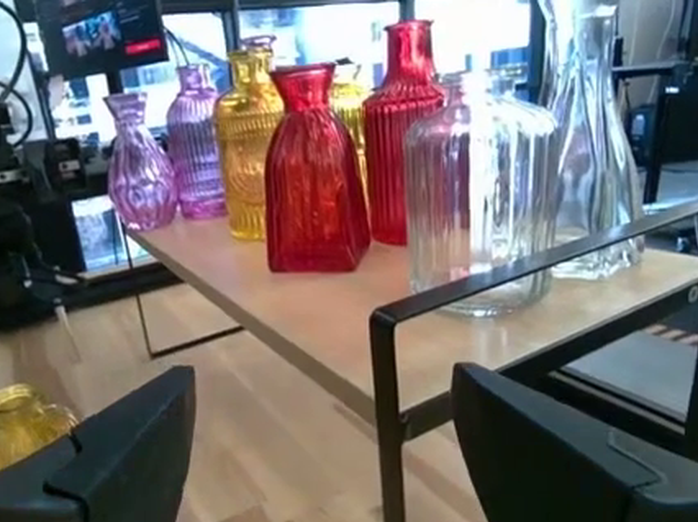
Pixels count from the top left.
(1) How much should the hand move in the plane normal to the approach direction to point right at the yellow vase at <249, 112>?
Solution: You'd move 2.9 cm left and 4.7 cm up.
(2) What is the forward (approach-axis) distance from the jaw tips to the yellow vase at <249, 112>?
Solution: Roughly 28.3 cm ahead of the tips.
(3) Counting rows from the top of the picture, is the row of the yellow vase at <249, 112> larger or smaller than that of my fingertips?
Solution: The row number is smaller for the yellow vase at <249, 112>.
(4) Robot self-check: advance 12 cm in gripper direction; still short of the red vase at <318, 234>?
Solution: Yes
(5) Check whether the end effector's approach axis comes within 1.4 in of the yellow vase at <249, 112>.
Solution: No
